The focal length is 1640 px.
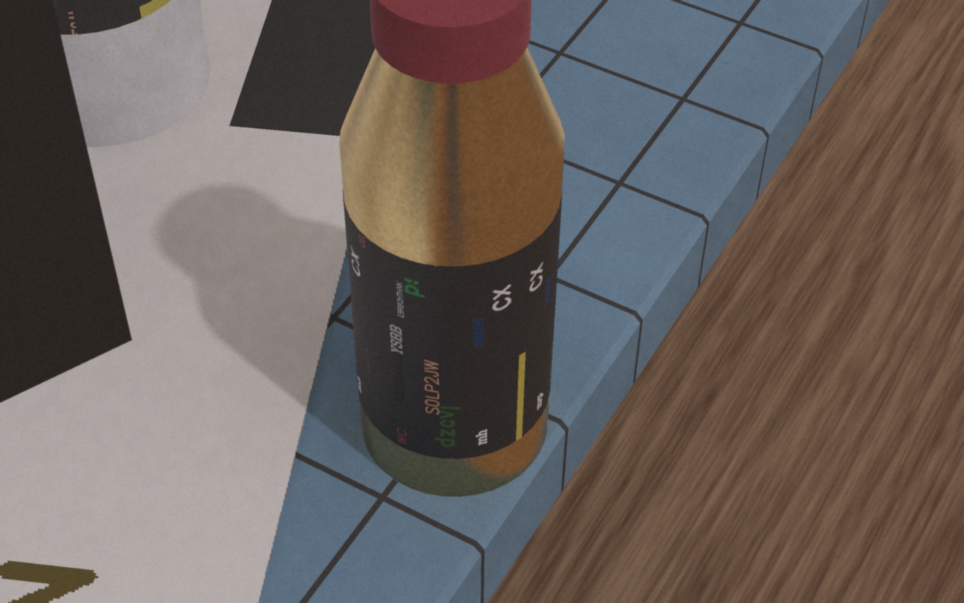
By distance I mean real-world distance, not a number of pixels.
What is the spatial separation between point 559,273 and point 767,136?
8.3cm

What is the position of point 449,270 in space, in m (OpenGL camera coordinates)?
(-0.006, 0.006, -0.325)

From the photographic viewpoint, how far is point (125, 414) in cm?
39.7

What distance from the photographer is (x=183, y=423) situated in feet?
1.298

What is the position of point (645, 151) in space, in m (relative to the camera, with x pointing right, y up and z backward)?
(0.046, 0.042, -0.462)

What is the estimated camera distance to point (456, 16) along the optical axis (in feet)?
0.956

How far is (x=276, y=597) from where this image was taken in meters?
0.365

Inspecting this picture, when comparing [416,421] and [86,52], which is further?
[86,52]

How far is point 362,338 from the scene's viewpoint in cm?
35.8

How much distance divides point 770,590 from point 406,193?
3.206 ft

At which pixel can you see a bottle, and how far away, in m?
(453, 243), 0.319 m

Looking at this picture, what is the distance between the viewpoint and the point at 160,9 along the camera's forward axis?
439 mm

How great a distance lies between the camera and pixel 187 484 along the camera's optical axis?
384 millimetres

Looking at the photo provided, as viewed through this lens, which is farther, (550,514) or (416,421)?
(550,514)

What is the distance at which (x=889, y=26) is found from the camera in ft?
5.516

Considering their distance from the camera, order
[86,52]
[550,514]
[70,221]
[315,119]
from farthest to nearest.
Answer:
[550,514] → [315,119] → [86,52] → [70,221]

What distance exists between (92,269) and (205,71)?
246 millimetres

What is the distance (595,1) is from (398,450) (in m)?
0.190
